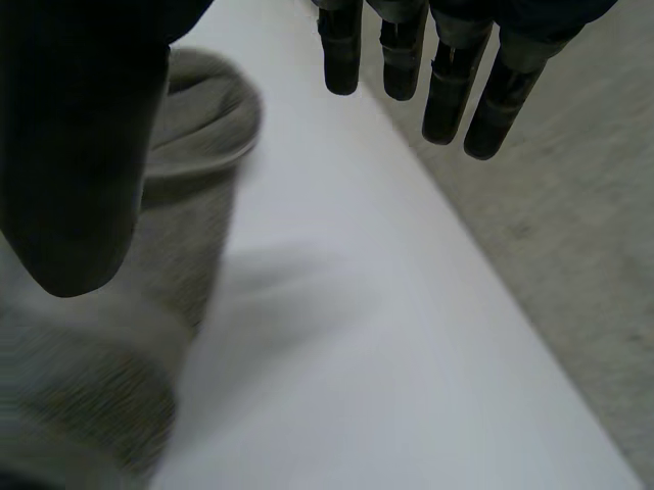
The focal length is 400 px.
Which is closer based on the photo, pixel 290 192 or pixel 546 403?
pixel 290 192

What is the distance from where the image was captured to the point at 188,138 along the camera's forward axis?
1.010 ft

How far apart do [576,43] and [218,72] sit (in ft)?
1.632

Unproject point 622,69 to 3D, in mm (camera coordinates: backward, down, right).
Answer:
(-516, -223, 387)

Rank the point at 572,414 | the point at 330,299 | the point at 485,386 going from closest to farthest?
1. the point at 330,299
2. the point at 485,386
3. the point at 572,414

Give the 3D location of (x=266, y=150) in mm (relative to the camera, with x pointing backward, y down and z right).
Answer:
(-414, -94, -59)

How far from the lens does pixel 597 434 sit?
1.812 feet

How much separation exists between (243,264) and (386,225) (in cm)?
23.8

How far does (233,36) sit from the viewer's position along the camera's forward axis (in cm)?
53.1

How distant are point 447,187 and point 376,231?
27.3cm

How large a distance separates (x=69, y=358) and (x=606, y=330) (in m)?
0.641

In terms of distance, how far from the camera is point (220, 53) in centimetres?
48.5

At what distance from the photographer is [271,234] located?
346 mm

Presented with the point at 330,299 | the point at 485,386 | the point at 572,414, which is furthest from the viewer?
the point at 572,414

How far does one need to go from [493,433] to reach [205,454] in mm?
297

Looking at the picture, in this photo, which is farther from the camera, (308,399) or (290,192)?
(290,192)

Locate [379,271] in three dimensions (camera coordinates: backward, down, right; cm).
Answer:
(-42.5, 3.1, 5.9)

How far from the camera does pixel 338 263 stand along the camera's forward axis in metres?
0.385

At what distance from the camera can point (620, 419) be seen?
0.563m

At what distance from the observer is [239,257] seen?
0.306 metres

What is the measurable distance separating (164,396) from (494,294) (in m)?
0.509

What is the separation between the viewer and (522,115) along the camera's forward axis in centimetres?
59.6

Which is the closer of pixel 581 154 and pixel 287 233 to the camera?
pixel 287 233
